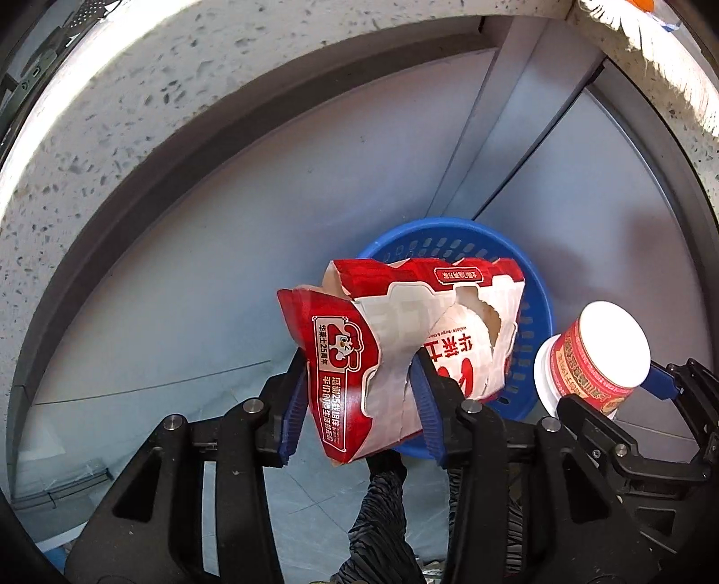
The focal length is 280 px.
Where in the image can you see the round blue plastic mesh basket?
(534,291)

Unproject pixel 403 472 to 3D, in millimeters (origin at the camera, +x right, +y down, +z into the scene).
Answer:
(124, 543, 655)

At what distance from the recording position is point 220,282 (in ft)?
0.58

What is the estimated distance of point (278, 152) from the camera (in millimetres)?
108

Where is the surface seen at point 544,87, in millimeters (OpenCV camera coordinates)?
(140, -149, 134)

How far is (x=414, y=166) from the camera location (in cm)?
20.8

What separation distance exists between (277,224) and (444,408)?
0.452 feet

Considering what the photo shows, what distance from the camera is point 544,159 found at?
0.19 m

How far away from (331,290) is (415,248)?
24.0 centimetres

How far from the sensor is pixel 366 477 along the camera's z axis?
0.73 metres

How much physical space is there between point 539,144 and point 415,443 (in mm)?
307

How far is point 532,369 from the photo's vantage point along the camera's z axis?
0.26 metres

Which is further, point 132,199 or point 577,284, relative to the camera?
point 577,284

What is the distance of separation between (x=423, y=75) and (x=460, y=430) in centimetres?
15.2

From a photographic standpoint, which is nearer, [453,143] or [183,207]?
[183,207]

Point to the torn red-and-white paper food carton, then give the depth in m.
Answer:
[405, 342], 0.102 m

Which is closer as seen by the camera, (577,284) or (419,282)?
(419,282)

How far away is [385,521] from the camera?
0.41 metres

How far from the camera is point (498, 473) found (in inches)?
1.86
